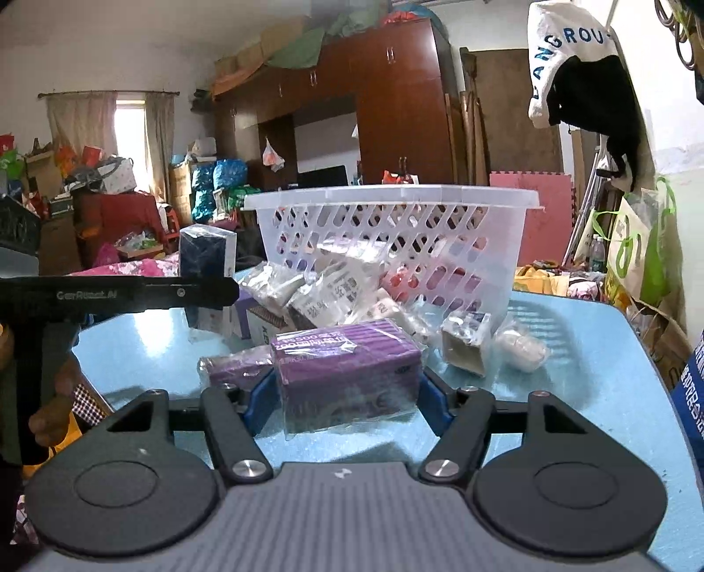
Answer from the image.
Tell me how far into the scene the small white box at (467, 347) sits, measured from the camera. Close to 20.8 centimetres.
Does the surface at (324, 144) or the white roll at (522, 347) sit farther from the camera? Looks like the surface at (324, 144).
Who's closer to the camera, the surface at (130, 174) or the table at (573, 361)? Going with the table at (573, 361).
